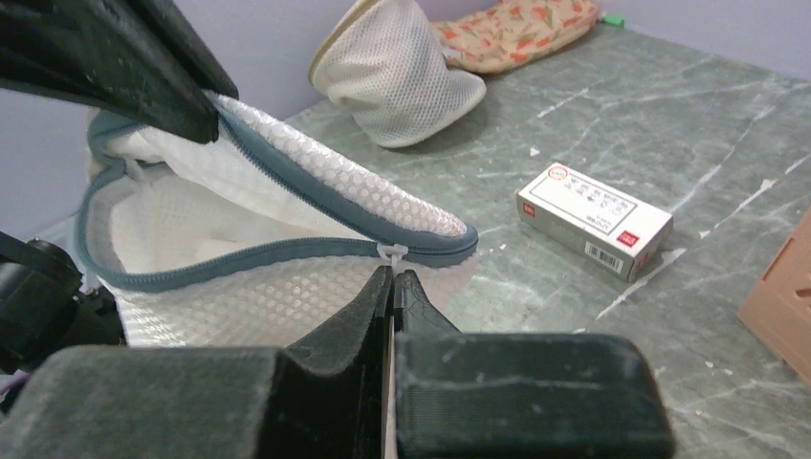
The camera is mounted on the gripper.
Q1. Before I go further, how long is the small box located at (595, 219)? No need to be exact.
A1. 11 centimetres

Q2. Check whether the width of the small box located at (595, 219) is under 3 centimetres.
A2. no

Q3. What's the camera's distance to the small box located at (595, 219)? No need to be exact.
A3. 33 centimetres

